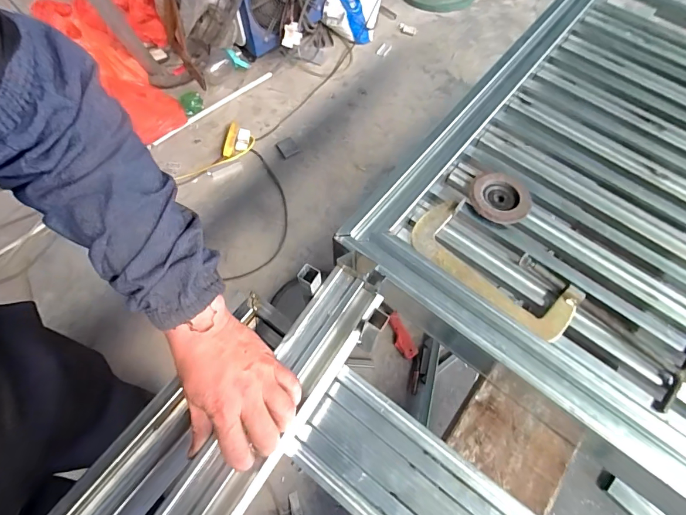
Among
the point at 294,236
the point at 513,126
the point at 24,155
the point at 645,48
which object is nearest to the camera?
the point at 24,155

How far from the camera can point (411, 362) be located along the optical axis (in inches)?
48.50

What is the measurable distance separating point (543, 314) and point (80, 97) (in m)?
0.582

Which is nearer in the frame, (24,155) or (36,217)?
(24,155)

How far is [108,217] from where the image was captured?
1.105 ft

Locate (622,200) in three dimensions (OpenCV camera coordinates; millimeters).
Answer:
(449, -91, 637)

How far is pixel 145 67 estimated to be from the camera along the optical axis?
5.327 feet

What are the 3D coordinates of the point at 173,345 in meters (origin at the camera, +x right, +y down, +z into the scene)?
(-0.164, 0.085, 0.386)

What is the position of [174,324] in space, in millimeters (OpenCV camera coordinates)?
(-162, 65, 383)

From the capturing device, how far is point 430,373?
1205 mm

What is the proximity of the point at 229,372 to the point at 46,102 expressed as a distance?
0.264m

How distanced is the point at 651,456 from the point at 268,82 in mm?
1737

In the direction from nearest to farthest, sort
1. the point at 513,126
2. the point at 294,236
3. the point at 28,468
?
1. the point at 28,468
2. the point at 513,126
3. the point at 294,236

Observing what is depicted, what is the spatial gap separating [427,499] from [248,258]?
1048mm

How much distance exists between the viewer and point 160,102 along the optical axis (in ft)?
5.183

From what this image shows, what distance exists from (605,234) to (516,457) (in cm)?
36.3

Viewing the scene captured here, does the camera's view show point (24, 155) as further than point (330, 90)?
No

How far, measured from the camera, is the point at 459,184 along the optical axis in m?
0.656

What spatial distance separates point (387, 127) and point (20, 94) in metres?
1.474

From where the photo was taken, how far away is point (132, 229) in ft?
1.164

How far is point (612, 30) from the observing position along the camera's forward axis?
0.799 metres

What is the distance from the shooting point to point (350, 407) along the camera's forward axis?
1.599 feet
